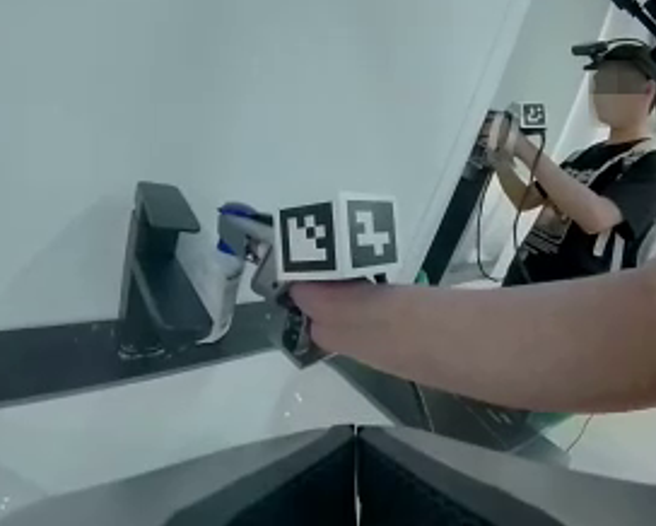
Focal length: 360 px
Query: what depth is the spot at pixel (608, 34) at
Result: 157.1 centimeters.
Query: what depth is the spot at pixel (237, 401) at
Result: 43.1 centimeters.
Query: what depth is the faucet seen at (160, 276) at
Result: 30.9 centimeters.
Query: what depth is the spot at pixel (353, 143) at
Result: 54.6 centimeters.
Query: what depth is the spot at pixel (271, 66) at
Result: 39.8 centimeters.
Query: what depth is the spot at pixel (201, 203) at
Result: 42.9 centimeters.
